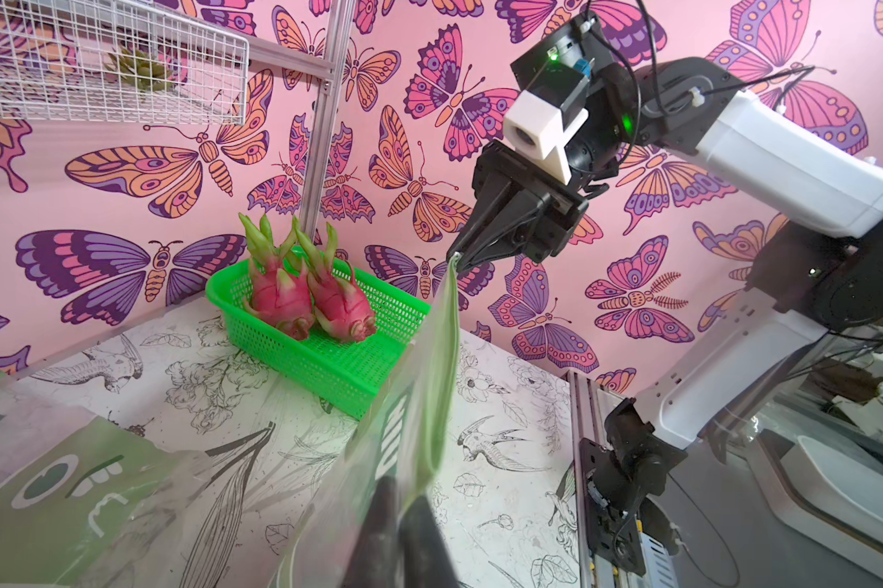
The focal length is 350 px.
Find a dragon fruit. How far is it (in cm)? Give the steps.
Pixel: (280, 297)
Endpoints: (250, 278), (305, 274)
Size in pixels = √((305 - 250)² + (278 - 274)²) = 55 px
Physical size ≈ 8.7 cm
Depth = focal length × physical size / size in pixels = 350 × 8.7 / 55 = 55.4 cm
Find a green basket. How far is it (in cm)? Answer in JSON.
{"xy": [343, 372], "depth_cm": 46.1}
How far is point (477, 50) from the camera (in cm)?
66.4
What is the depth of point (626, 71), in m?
0.299
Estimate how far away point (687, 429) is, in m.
0.447
